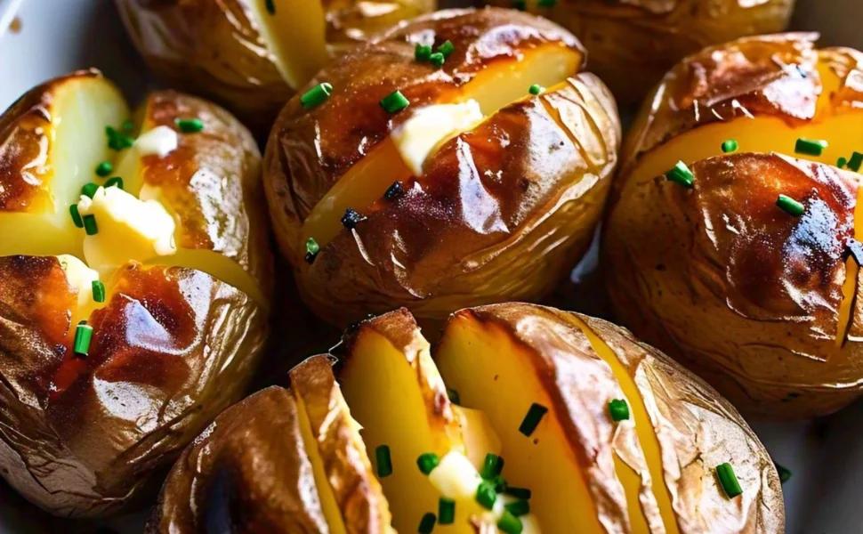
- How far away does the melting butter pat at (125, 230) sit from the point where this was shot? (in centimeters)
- 25.2 cm
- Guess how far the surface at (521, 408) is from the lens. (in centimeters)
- 22.1 cm
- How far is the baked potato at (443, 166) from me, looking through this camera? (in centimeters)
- 24.7 cm
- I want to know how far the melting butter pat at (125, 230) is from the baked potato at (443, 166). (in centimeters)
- 6.9 cm
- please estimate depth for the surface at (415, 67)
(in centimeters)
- 26.3 cm
